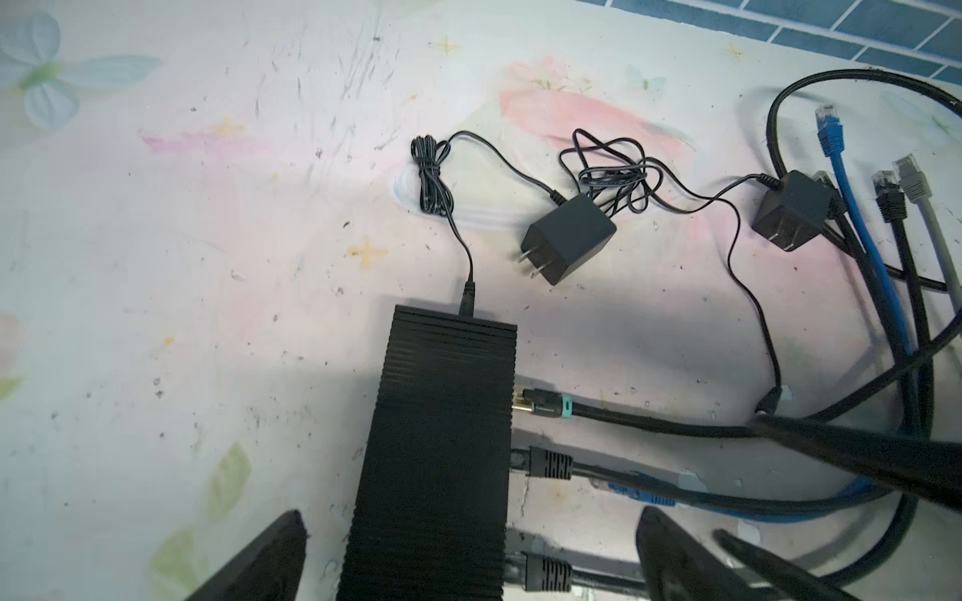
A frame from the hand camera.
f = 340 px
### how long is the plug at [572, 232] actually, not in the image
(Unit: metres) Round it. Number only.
0.06

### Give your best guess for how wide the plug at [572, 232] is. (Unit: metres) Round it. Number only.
0.04

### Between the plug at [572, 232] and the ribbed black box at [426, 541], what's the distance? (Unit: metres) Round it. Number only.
0.18

